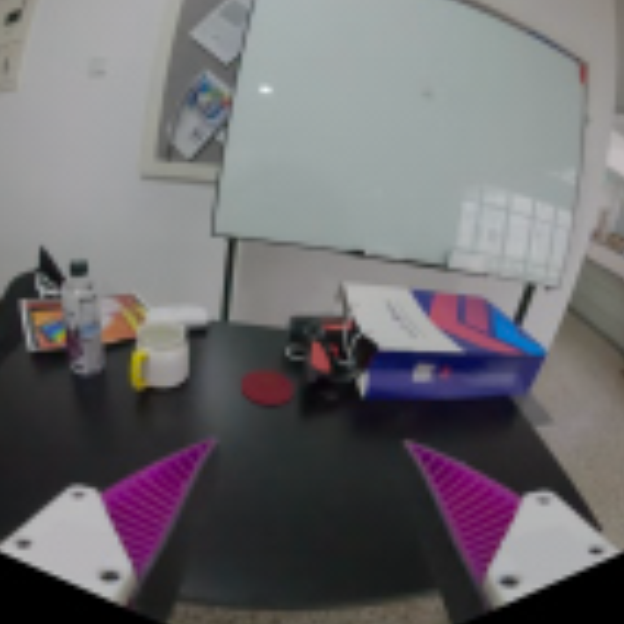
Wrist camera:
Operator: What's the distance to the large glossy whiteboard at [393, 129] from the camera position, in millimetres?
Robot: The distance from the camera to the large glossy whiteboard at [393, 129] is 973 mm.
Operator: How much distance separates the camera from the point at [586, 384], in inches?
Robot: The point at [586, 384] appears at a camera distance of 96.0 in.
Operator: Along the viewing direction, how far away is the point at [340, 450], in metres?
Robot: The range from the camera to the point at [340, 450] is 0.533 m.
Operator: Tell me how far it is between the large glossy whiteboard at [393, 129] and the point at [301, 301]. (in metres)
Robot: Measured point to point, the large glossy whiteboard at [393, 129] and the point at [301, 301] are 0.823 m apart.
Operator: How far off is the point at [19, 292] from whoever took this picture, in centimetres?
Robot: The distance from the camera to the point at [19, 292] is 78.8 cm.
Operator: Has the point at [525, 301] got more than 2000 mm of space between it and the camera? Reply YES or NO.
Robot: NO
